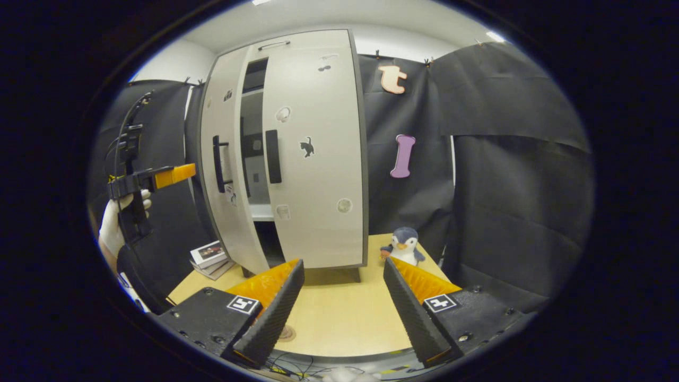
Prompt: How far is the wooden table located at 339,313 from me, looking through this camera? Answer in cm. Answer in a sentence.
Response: That's 44.1 cm.

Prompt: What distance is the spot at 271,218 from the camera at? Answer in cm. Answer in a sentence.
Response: The camera is 49.9 cm from the spot at 271,218.

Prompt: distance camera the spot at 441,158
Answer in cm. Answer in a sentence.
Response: The camera is 96.0 cm from the spot at 441,158.

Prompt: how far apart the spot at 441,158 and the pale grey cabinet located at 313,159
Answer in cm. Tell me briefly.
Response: Close to 93.9 cm.

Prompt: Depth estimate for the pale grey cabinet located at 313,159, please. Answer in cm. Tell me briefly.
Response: 40.4 cm from the camera.

